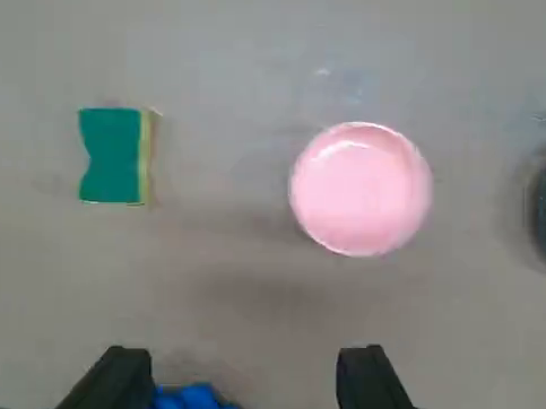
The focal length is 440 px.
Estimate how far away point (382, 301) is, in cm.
52.1
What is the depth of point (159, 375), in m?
0.538
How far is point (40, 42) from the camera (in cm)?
47.5
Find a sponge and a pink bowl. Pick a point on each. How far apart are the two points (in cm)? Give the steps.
Sponge: at (115, 155), depth ≈ 46.6 cm
Pink bowl: at (362, 189), depth ≈ 48.2 cm
Difference in the image plane ≈ 26.8 cm
Depth difference = 48.2 - 46.6 = 1.6 cm
Total distance = √(difference in the image plane² + depth difference²) = √(26.8² + 1.6²) = 26.8 cm
